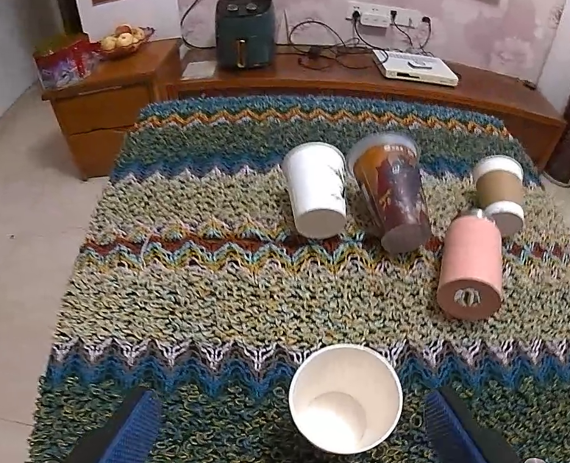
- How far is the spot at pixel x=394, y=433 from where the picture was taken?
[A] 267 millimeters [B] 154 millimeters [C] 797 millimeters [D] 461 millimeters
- [A] 267 millimeters
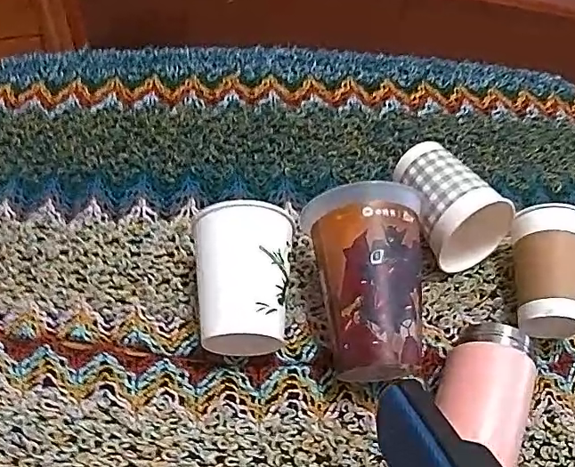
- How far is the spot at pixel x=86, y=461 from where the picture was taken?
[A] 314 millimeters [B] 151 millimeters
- [A] 314 millimeters
